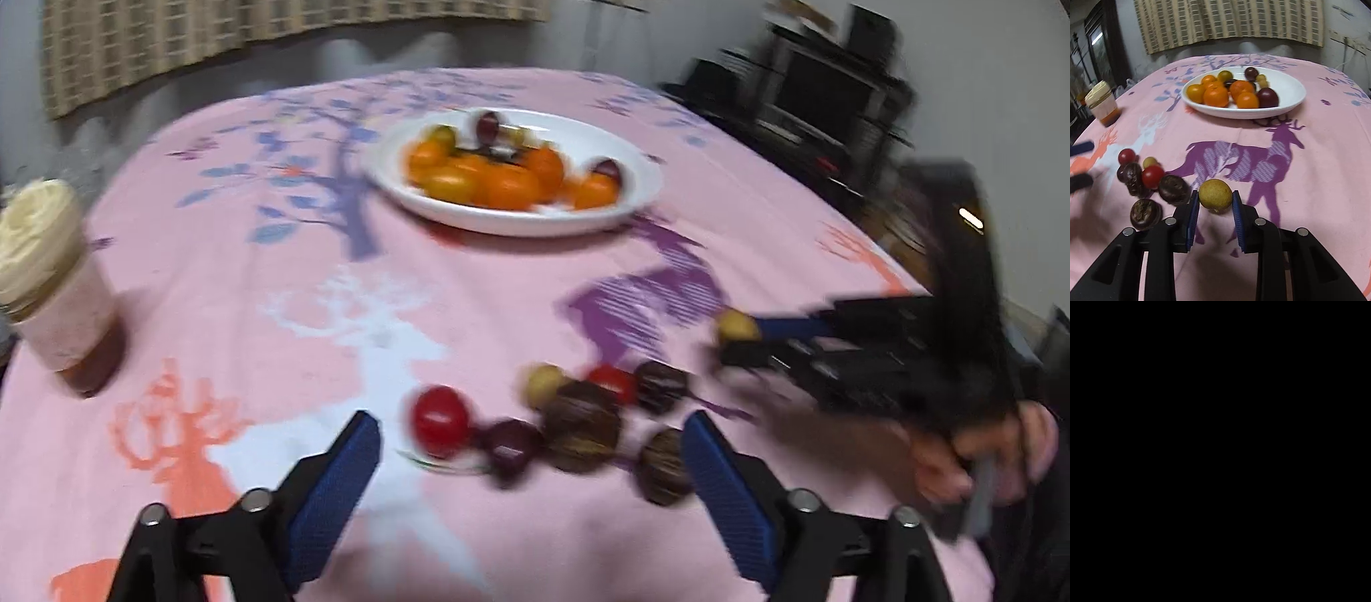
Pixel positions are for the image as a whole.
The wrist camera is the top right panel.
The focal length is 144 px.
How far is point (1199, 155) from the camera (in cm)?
18.6
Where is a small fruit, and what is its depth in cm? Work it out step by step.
Position in the image: (1215, 196)
Endpoints: (1198, 196), (1232, 196)
Size in the image = 1232 - 1198 = 34 px
Physical size ≈ 2.7 cm
Depth = focal length × physical size / size in the image = 144 × 2.7 / 34 = 11.4 cm
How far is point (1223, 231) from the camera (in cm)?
12.3
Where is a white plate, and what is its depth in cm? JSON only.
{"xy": [1292, 93], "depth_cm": 24.0}
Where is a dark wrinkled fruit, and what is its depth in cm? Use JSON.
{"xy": [1173, 190], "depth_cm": 13.6}
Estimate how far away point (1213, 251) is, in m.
0.110
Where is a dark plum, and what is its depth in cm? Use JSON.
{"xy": [1267, 98], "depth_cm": 19.3}
